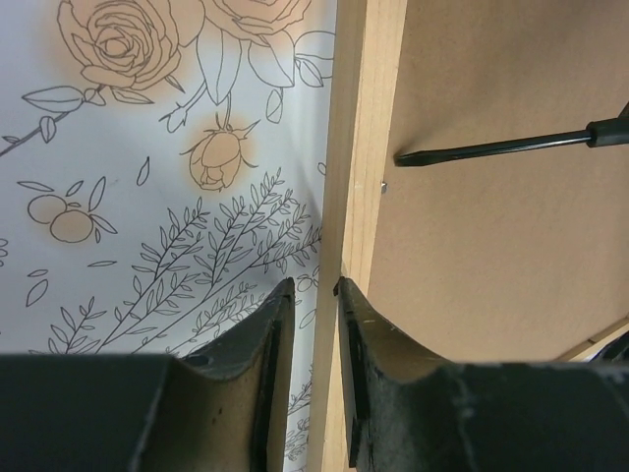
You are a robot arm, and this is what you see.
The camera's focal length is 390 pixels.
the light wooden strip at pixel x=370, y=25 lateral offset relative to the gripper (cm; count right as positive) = 1.7
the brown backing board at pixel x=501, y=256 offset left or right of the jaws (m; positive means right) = 0.107
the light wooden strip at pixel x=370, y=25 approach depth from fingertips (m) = 0.039
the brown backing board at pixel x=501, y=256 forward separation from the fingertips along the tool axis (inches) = 2.1
